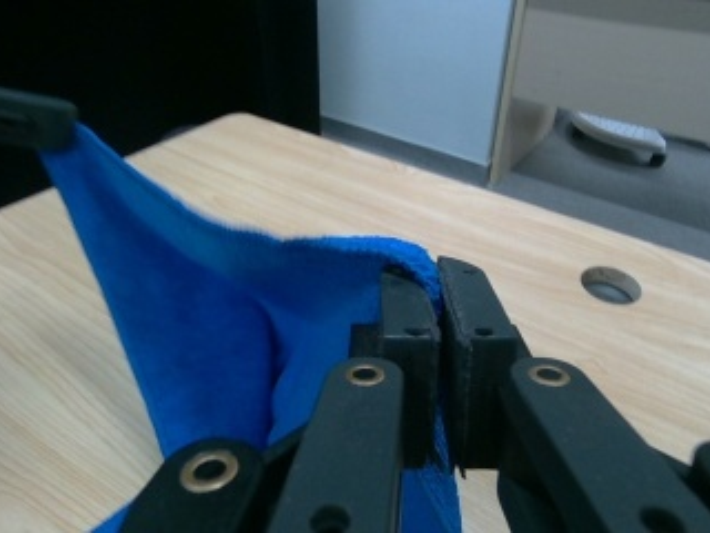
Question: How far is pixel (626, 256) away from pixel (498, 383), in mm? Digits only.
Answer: 420

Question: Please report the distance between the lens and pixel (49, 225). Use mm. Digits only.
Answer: 494

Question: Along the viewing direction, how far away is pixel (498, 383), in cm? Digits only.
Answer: 7.7

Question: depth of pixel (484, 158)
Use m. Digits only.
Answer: 1.629

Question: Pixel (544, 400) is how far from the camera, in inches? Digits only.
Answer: 2.5

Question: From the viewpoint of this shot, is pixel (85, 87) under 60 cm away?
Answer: No

